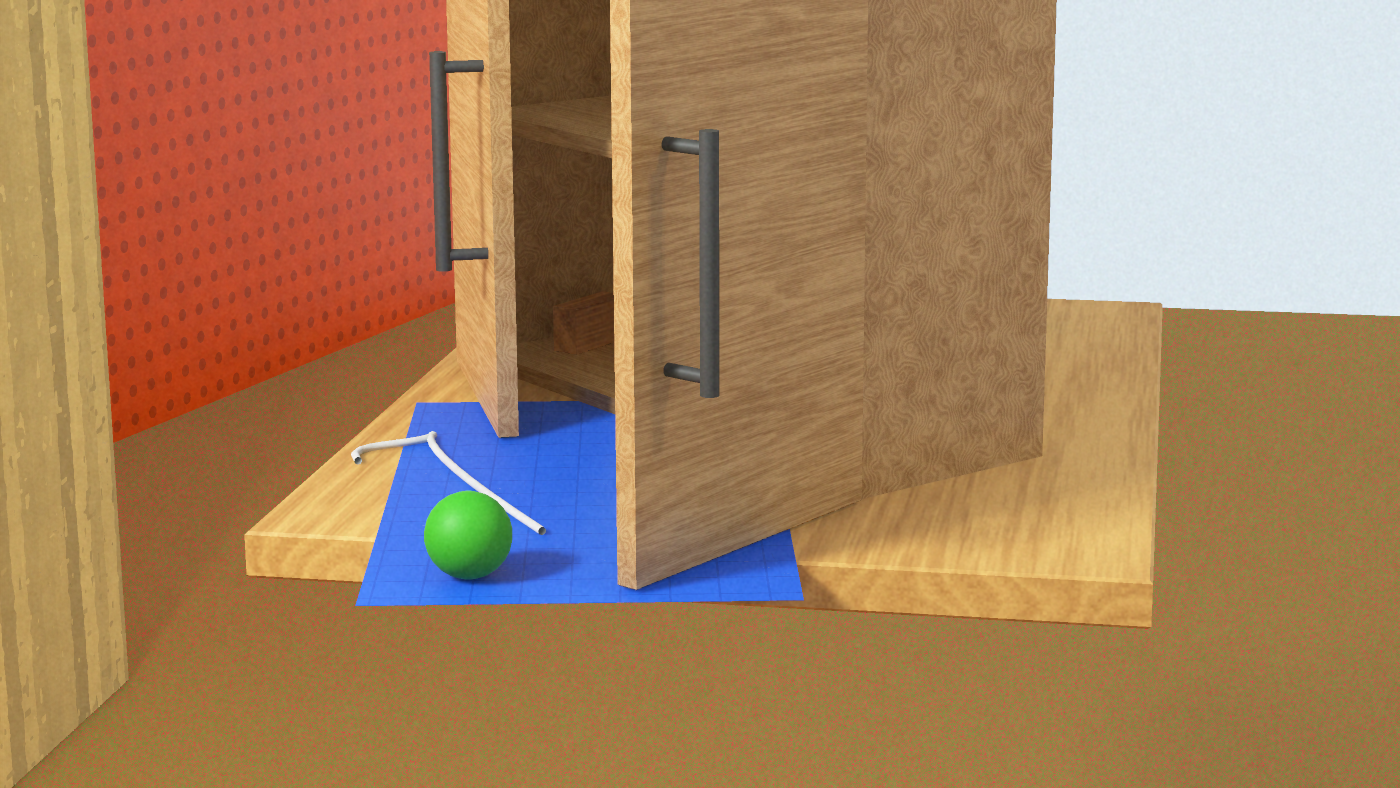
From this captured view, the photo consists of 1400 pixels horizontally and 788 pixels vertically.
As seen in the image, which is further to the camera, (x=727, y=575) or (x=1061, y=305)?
(x=1061, y=305)

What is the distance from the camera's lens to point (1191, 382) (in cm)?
545.6

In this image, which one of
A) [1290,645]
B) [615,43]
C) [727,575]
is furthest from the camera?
[1290,645]

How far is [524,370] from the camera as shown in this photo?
189.8cm

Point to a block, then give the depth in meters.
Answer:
(584, 323), 1.931 meters

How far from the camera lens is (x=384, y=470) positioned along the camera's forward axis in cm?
168.0

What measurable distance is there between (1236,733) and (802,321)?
2.242 metres

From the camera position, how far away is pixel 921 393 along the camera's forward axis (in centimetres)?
162.7

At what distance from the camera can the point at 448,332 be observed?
5920 mm

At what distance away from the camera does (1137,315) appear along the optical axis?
6.883 feet

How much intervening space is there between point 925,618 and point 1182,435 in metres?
1.203

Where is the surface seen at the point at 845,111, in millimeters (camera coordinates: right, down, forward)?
(86, -168, 1524)

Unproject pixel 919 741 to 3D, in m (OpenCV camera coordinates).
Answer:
(0.305, 0.483, 3.570)

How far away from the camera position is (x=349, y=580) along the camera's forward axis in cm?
155.2

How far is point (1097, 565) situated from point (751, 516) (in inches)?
8.01

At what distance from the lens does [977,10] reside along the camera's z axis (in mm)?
1588

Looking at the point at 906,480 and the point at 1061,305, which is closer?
the point at 906,480

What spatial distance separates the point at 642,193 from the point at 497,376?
371 mm
